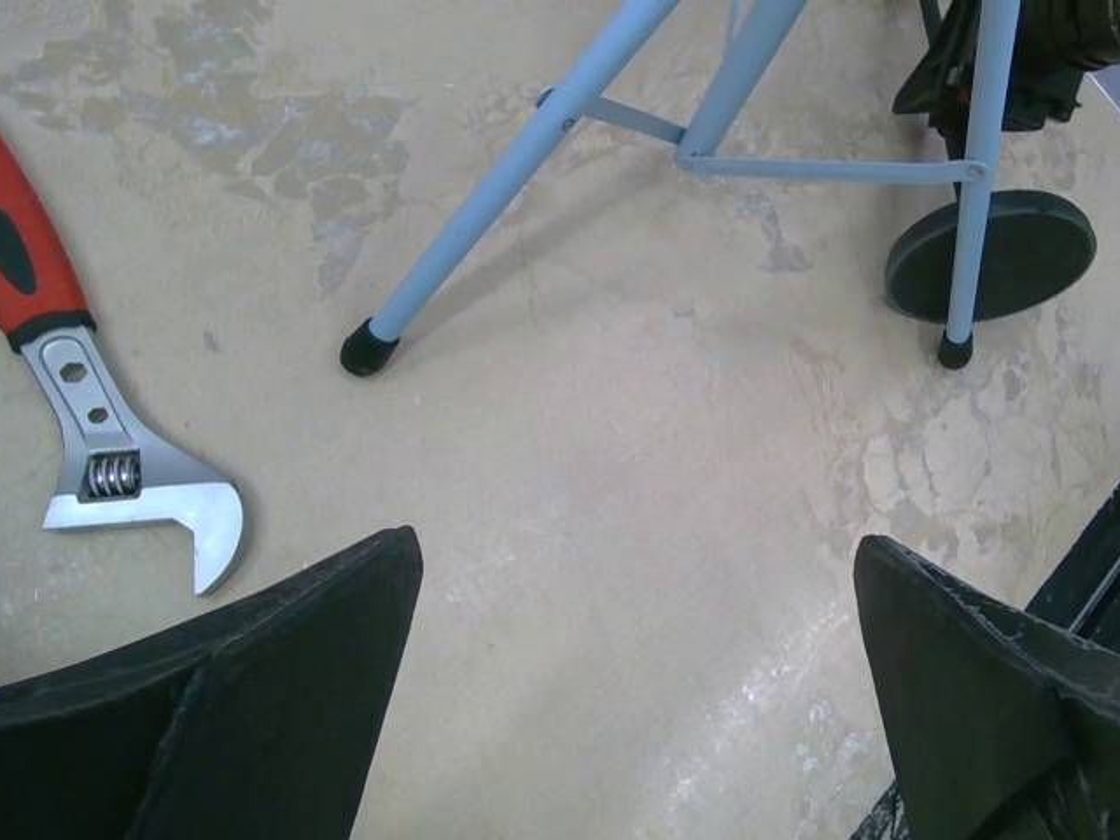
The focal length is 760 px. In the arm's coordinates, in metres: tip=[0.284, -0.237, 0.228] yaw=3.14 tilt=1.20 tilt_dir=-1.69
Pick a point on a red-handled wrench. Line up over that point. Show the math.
Red-handled wrench: pixel (28, 298)
Going straight down, the gripper lands at: (516, 631)
Error right in the picture ≈ -0.207 m
Error up in the picture ≈ 0.123 m
Picture right, in the arm's axes = (cos(yaw), sin(yaw)) = (cos(3.14), sin(3.14)) = (-1.000, 0.002)
Picture up, in the arm's axes = (-sin(yaw), cos(yaw)) = (-0.002, -1.000)
Move = error right × picture right + error up × picture up = -0.207 × (-1.000, 0.002) + 0.123 × (-0.002, -1.000) = (0.207, -0.123) m
Goal = tip + move = (0.284, -0.237) + (0.207, -0.123) = (0.491, -0.360) m
Length of the move = √(0.207² + (-0.123)²) = 0.241 m
Lined up to begin with (within 0.02 m)? 0.241 ≥ 0.02, so no
